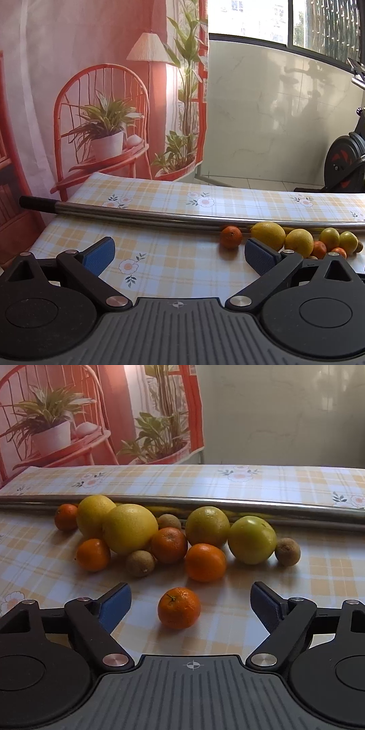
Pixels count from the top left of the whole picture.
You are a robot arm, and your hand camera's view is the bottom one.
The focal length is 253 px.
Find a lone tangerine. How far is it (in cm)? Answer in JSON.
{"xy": [179, 608], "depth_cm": 18.4}
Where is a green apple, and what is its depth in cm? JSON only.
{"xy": [252, 540], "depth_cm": 22.3}
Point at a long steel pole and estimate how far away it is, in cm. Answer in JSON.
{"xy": [235, 507], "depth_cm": 27.9}
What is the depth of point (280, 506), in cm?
26.8
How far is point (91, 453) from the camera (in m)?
0.817
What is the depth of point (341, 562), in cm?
22.8
